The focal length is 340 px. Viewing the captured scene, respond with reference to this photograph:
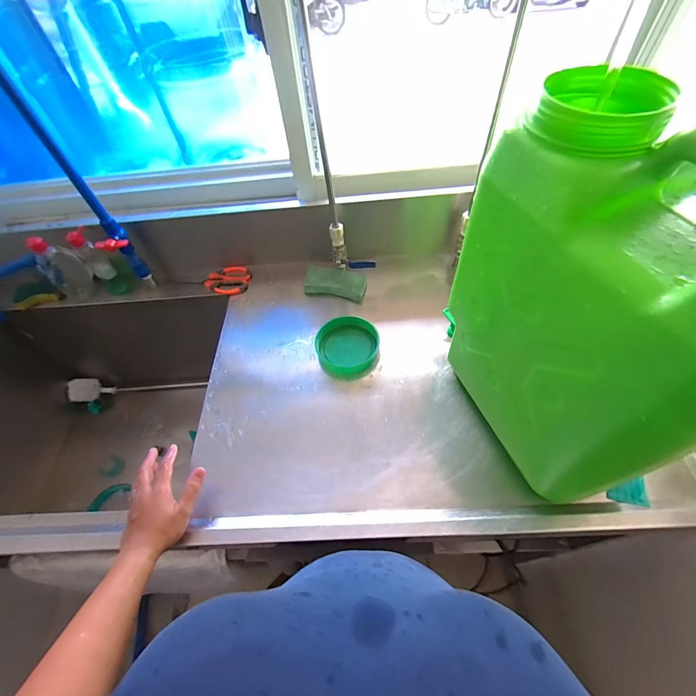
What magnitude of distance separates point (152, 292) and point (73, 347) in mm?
334

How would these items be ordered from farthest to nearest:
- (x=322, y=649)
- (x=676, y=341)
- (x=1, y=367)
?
(x=1, y=367) > (x=676, y=341) > (x=322, y=649)

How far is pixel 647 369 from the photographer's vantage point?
0.871 feet

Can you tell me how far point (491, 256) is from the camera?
1.294 feet

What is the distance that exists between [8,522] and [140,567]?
27.0 centimetres

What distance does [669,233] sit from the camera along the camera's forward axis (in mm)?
276

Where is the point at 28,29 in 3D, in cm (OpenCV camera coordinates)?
(-73.3, -73.0, 78.3)

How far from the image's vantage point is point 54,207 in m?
0.828

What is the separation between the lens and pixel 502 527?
1.573ft

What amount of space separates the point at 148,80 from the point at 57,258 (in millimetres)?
431

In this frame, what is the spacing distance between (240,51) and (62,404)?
1008mm

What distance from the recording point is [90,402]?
39.94 inches

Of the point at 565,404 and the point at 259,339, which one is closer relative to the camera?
the point at 565,404

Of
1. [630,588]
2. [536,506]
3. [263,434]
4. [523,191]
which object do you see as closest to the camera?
[523,191]

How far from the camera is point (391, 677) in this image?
0.187 meters

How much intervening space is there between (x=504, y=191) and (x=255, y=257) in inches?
25.77

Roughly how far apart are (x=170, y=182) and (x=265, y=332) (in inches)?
16.02

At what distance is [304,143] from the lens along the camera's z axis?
66.4 cm

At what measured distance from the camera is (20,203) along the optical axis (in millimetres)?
740

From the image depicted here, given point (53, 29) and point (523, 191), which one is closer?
point (523, 191)

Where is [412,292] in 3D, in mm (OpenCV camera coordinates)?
(146, -128, 788)

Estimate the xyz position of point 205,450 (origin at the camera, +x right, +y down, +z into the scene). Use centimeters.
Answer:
(-23.9, 17.0, 57.3)
